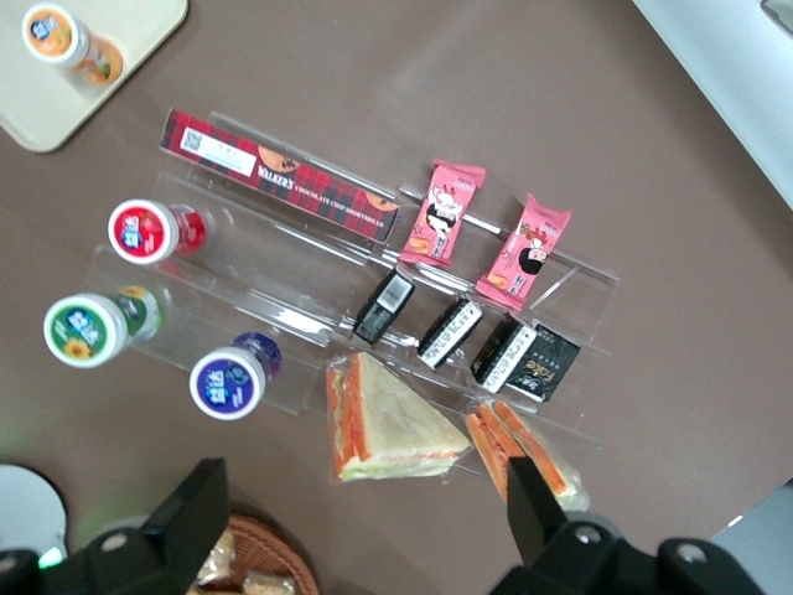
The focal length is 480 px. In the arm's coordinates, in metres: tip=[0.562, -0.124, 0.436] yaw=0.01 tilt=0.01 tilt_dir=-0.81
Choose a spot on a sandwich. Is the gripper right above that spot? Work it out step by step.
Sandwich: pixel (389, 433)
Going straight down, the gripper lands at: (391, 312)
Offset right in the picture: about -0.002 m
Offset up in the picture: about -0.081 m
Picture right, in the arm's axes = (cos(yaw), sin(yaw)) = (cos(0.01), sin(0.01)) = (1.000, 0.010)
Picture up, in the arm's axes = (-sin(yaw), cos(yaw)) = (-0.010, 1.000)
Move = offset right * picture right + offset up * picture up = -0.002 * (1.000, 0.010) + (-0.081) * (-0.010, 1.000) = (-0.001, -0.081) m
Goal = tip + move = (0.562, -0.124) + (-0.001, -0.081) = (0.561, -0.205) m
Length of the move = sqrt((-0.001)^2 + (-0.081)^2) = 0.081 m
Lined up (within 0.02 m)? 0.081 >= 0.02, so no
